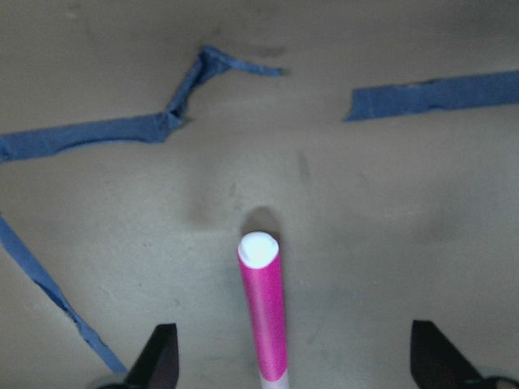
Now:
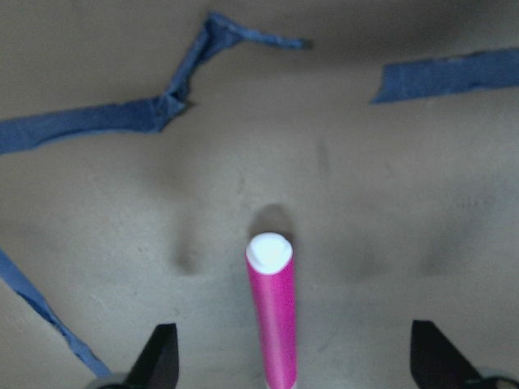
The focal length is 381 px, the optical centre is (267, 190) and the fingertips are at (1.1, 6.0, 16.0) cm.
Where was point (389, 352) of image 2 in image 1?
[374, 345]
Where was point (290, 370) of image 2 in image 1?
[280, 360]
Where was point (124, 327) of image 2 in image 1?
[129, 315]
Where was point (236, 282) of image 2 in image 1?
[230, 276]
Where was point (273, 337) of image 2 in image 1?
[263, 328]
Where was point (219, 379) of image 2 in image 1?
[218, 367]
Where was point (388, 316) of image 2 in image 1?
[370, 311]
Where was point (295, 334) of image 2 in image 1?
[283, 325]
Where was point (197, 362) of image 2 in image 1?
[196, 350]
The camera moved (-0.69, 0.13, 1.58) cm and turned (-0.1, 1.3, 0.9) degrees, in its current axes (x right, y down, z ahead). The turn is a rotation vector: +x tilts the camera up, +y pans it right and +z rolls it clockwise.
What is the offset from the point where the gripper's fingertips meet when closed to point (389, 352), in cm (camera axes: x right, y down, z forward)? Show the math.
Match in image 1: (374, 345)
Lens distortion: small
Without the rotation = (374, 345) rotated by (0.1, -1.3, -0.9) degrees = (367, 342)
Disparity in x = 367 - 389 = -22 px
Pixels from centre = 367 - 267 = 100 px
Depth = (focal length * move right - pixels from centre * move ahead) / disparity = (381 * (-0.69) - 100 * 1.58) / (-22) = (-262.89 - 158) / (-22) = -420.89 / (-22) = 19.1 cm
Right of the camera = (x - centre x) * depth / focal length = (389 - 267) * 19.1 / 381 = 6.1 cm
Down from the camera = (y - centre y) * depth / focal length = (352 - 190) * 19.1 / 381 = 8.1 cm
From the fingertips = (right, down, depth) - fingertips = (6.1, 8.1, 19.1) - (1.1, 6.0, 16.0) = (5.0, 2.1, 3.1) cm
Would closing now pinch that exact spot? no
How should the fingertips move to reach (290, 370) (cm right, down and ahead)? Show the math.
Match in image 1: (280, 360)
Lens distortion: small
Without the rotation = (280, 360) rotated by (0.1, -1.3, -0.9) degrees = (274, 359)
Disparity in x = 274 - 290 = -16 px
Pixels from centre = 274 - 267 = 7 px
Depth = (focal length * move right - pixels from centre * move ahead) / disparity = (381 * (-0.69) - 7 * 1.58) / (-16) = (-262.89 - 11.06) / (-16) = -273.95 / (-16) = 17.1 cm
Right of the camera = (x - centre x) * depth / focal length = (290 - 267) * 17.1 / 381 = 1.0 cm
Down from the camera = (y - centre y) * depth / focal length = (370 - 190) * 17.1 / 381 = 8.1 cm
From the fingertips = (right, down, depth) - fingertips = (1.0, 8.1, 17.1) - (1.1, 6.0, 16.0) = (-0.1, 2.1, 1.1) cm
Would closing now pinch that exact spot? no
